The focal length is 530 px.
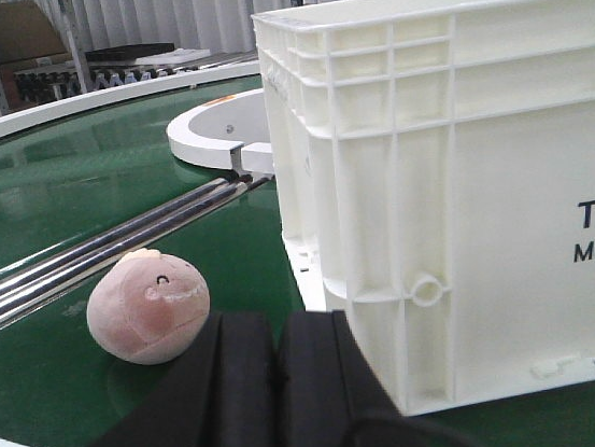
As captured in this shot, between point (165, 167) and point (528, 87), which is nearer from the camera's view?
point (528, 87)

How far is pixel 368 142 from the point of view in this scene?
0.260 m

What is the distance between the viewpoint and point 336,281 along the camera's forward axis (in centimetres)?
30.2

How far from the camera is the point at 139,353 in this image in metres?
0.361

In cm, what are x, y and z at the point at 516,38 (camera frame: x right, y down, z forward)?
(9.8, -8.3, 24.4)

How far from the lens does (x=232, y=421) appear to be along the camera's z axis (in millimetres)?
83

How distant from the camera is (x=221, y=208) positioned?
668 millimetres

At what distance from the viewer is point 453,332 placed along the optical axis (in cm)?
29.7

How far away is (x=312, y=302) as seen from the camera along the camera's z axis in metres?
0.425

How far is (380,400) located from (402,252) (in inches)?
8.02

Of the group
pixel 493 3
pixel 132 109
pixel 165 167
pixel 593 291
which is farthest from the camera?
pixel 132 109

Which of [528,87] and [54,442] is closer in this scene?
[528,87]

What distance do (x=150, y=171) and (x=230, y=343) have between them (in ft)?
2.560

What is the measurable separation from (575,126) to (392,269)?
4.42 inches

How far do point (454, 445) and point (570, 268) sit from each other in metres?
0.116

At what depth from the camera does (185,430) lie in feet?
0.242

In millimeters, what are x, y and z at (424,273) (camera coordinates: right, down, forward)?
(68, 27, 291)
